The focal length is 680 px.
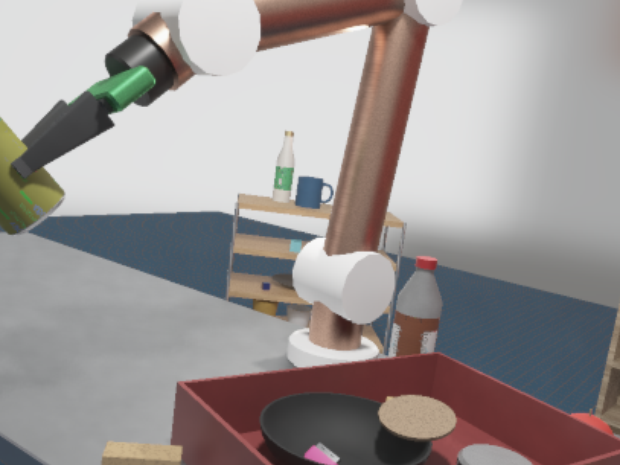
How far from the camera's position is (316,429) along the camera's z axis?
0.78m

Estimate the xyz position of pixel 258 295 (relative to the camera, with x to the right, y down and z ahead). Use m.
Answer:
(-0.163, 0.197, 2.116)

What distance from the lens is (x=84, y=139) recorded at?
70.4 cm

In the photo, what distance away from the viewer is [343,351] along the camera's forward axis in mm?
1027

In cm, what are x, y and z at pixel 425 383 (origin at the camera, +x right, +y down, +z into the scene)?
(16.3, 21.3, 94.6)

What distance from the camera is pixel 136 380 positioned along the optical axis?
35.49 inches

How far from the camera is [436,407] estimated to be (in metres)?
0.77

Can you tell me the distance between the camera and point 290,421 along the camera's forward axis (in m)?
0.77

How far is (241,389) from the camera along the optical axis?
2.523 feet

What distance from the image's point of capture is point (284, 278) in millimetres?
2325

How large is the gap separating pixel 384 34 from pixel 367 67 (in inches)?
2.06

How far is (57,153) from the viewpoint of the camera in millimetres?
694

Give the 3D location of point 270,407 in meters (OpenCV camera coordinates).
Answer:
(-0.044, 0.196, 0.748)
